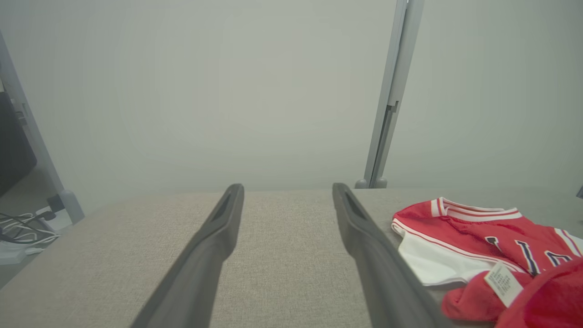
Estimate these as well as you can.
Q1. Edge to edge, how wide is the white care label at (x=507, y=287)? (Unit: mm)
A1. I'd say 30 mm.

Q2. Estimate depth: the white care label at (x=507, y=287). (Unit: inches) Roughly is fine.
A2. 7 in from the camera.

